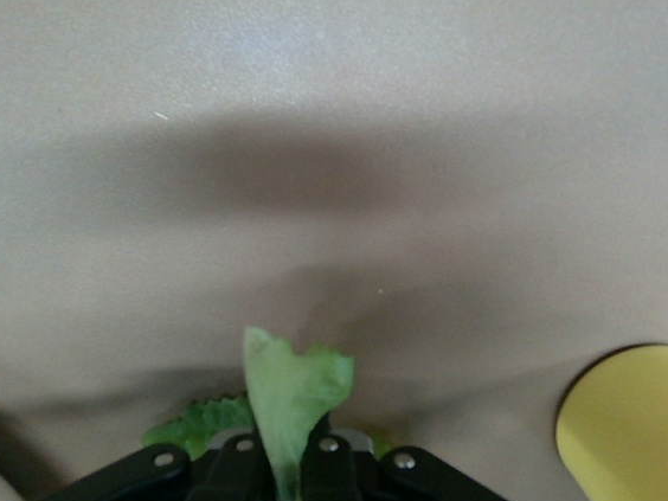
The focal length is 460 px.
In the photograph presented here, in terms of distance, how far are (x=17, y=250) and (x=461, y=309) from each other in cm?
14.7

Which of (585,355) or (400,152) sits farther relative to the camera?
(585,355)

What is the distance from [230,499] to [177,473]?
0.074 feet

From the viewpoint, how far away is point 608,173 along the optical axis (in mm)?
145

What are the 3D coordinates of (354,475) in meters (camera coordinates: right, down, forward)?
(0.005, 0.052, 0.106)

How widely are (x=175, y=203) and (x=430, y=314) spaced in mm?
91

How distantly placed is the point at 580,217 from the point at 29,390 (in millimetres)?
197

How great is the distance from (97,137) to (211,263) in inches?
2.02

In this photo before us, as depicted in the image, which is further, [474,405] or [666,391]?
[474,405]

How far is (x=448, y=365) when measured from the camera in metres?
0.162

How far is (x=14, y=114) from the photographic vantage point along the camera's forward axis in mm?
135

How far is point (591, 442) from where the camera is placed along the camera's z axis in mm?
150

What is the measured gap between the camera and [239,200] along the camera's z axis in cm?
14.4

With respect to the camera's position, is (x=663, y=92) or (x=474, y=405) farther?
(x=474, y=405)

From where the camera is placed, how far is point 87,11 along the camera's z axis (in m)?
0.129

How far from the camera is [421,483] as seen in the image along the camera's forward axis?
102 mm

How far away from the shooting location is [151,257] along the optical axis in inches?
5.83

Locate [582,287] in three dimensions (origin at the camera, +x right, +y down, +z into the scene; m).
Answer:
(0.084, 0.013, 0.156)

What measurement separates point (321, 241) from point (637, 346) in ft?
0.392

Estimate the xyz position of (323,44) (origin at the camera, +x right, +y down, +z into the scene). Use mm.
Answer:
(-3, -60, 133)

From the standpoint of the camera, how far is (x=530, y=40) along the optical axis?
0.441 ft
